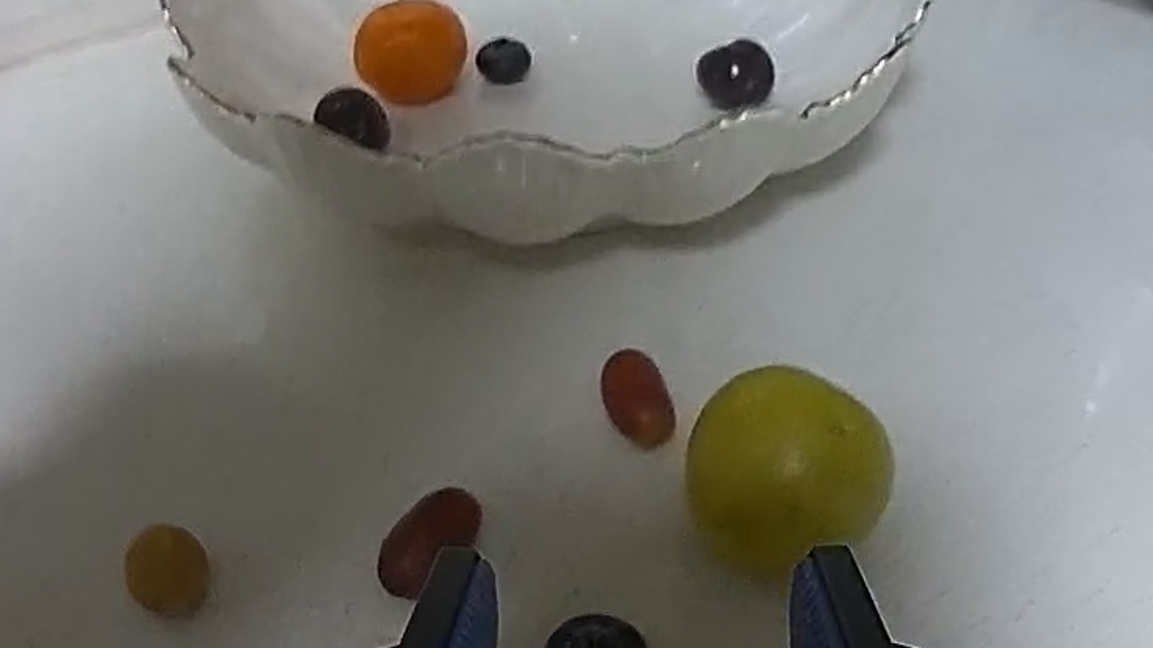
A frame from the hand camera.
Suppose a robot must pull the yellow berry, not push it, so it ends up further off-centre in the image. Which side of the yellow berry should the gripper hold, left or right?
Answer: left
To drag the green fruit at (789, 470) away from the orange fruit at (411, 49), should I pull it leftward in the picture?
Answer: no
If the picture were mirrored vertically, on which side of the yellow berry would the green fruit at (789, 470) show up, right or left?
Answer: right
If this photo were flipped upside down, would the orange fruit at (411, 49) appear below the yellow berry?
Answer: yes
